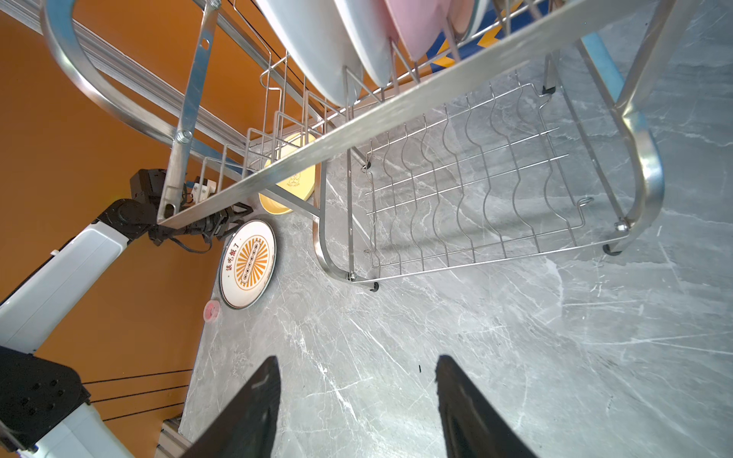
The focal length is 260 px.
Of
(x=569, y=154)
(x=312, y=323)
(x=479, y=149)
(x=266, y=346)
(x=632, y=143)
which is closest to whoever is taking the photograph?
(x=632, y=143)

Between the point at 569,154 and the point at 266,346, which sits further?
the point at 266,346

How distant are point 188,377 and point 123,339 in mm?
186

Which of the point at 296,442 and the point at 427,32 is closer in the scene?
the point at 427,32

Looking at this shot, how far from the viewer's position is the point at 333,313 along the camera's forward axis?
1.519 feet

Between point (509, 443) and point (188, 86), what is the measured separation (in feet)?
0.935

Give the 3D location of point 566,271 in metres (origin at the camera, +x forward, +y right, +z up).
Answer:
(0.310, 0.253, -0.056)

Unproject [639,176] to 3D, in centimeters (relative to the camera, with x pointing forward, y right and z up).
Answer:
(19.7, 21.6, 3.3)

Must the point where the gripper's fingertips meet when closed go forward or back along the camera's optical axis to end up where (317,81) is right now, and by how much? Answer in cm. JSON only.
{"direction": "forward", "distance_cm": 2.3}

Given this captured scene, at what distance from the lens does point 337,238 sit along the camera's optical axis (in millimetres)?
510

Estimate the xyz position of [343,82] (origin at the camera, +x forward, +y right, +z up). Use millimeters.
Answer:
(132, -7, 67)

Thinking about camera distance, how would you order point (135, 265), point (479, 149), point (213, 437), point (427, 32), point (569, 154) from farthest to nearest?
point (135, 265)
point (479, 149)
point (569, 154)
point (427, 32)
point (213, 437)

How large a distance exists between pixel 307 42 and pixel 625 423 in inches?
16.08

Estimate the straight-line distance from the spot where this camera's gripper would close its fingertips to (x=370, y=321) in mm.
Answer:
345

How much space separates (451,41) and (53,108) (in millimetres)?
767

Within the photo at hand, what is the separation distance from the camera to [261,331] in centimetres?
54.4

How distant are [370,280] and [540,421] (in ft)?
0.776

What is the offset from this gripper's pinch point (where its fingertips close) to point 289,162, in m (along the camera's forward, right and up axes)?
(0.022, -0.030, 0.076)

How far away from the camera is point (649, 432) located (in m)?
0.244

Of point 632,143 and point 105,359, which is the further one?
point 105,359

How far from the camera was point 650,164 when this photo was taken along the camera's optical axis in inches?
7.49

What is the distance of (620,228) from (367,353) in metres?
0.343

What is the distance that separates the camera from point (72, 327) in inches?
20.13

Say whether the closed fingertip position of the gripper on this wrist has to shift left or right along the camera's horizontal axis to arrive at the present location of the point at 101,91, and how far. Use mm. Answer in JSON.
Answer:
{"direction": "left", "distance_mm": 165}

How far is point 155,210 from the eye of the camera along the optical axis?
1.548ft

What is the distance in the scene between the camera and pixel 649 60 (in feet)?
0.525

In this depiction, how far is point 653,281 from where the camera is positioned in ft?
0.888
